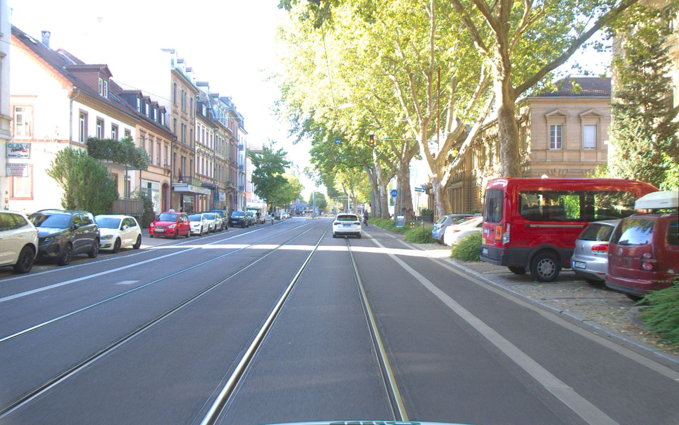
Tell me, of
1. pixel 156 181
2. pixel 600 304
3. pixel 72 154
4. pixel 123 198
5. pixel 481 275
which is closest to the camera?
pixel 600 304

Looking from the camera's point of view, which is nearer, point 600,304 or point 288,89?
point 600,304

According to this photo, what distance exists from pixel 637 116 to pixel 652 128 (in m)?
1.17

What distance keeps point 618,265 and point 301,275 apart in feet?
22.8

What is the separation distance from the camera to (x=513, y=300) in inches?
433

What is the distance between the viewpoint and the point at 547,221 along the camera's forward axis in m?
14.0

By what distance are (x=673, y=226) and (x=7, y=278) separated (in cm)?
1491

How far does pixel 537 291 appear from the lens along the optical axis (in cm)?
1222

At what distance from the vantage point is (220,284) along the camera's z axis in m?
12.1

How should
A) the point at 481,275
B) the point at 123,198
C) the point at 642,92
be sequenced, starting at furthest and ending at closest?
1. the point at 123,198
2. the point at 642,92
3. the point at 481,275

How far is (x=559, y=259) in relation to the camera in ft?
44.6

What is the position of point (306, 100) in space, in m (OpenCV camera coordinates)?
(-3.10, -8.24, 45.51)

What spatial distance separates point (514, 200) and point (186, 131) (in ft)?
174

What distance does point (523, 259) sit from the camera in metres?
14.0

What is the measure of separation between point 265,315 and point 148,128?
43.0 metres

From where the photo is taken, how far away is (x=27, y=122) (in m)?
33.4

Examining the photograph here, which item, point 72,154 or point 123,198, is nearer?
point 72,154

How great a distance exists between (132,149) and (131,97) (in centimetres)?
883

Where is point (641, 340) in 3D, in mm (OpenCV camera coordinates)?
(3998, 1681, 7699)

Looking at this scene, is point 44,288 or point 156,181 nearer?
point 44,288

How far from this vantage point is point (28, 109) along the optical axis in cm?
3332

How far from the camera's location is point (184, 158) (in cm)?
6127

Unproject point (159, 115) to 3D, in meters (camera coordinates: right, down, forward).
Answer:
(-17.22, -8.24, 53.08)
